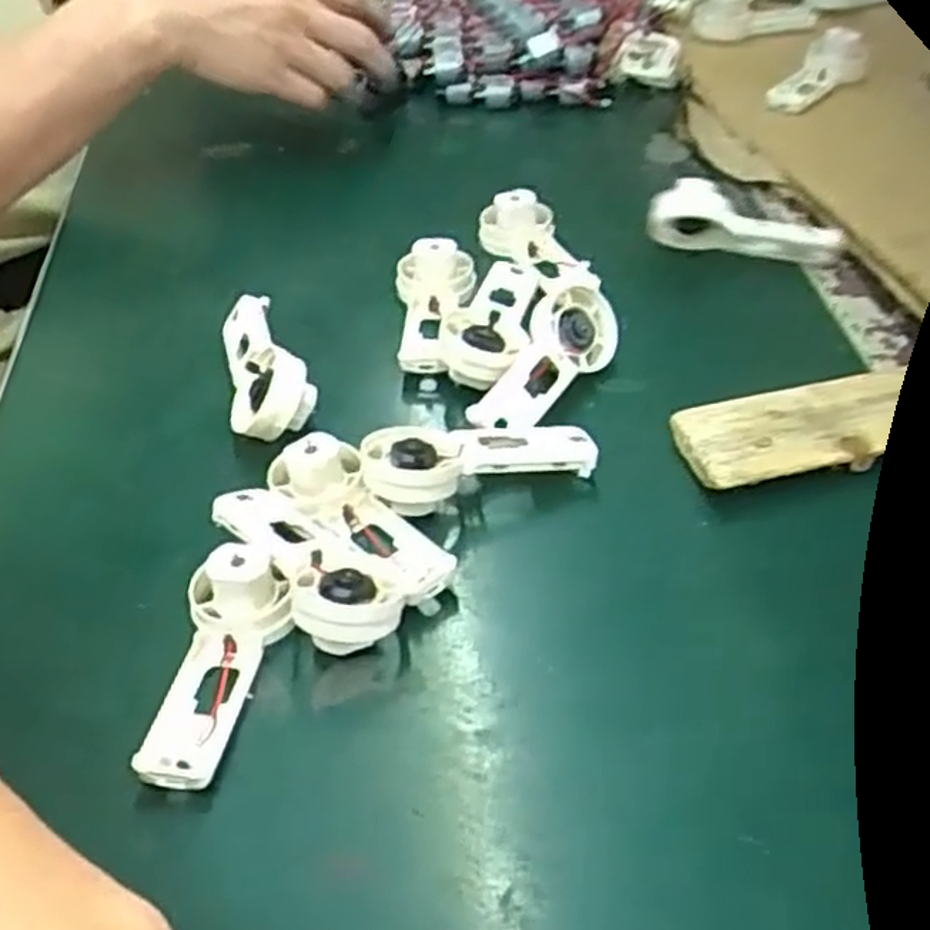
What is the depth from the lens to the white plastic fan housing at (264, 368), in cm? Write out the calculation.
Opposite edges: (261, 296), (274, 441)
Physical span across the view ≈ 6.5 cm
Span in pixels = √((274 - 261)² + (441 - 296)²) = 146 px
Focal length ≈ 990 px
Distance from the camera = focal length · physical span / span in pixels = 990 · 6.5 / 146 = 44.1 cm
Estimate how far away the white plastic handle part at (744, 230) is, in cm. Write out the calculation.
Opposite edges: (647, 211), (844, 235)
Physical span across the view ≈ 9.8 cm
Span in pixels = √((844 - 647)² + (235 - 211)²) = 198 px
Distance from the camera = focal length · physical span / span in pixels = 990 · 9.8 / 198 = 49.0 cm
